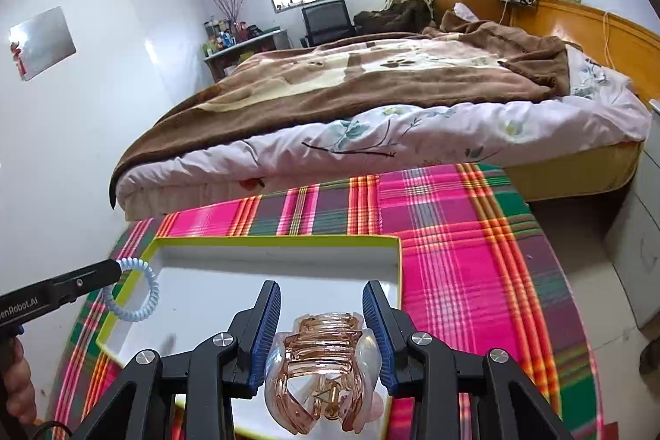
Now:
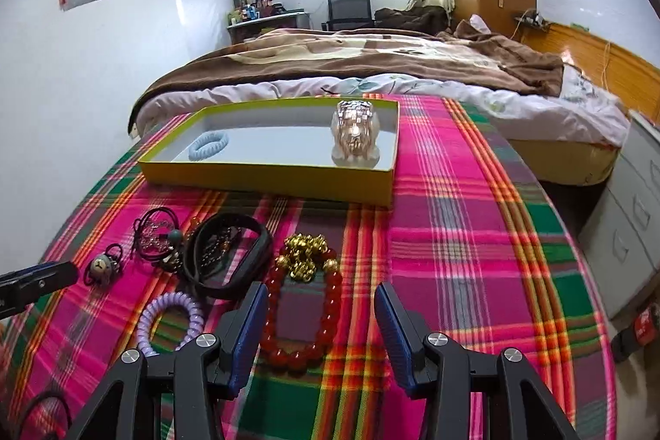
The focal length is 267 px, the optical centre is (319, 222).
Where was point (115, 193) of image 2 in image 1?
[94, 351]
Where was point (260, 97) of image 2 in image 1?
[235, 163]
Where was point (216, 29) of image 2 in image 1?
[193, 63]
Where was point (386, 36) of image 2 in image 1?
[370, 44]
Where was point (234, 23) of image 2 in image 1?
[210, 54]
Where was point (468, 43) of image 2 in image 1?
[458, 37]
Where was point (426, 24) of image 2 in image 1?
[409, 21]
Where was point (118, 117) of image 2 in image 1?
[106, 179]
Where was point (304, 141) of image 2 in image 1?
hidden
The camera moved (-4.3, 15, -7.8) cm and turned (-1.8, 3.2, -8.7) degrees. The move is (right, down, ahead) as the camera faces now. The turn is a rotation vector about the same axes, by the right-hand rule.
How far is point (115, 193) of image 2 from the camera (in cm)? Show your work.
Same point in image 1: (94, 351)
Lens distortion: too large to triangulate
Depth ≈ 27.4 cm
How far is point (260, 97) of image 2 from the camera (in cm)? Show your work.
Same point in image 1: (235, 163)
Lens distortion: too large to triangulate
Depth ≈ 65.6 cm
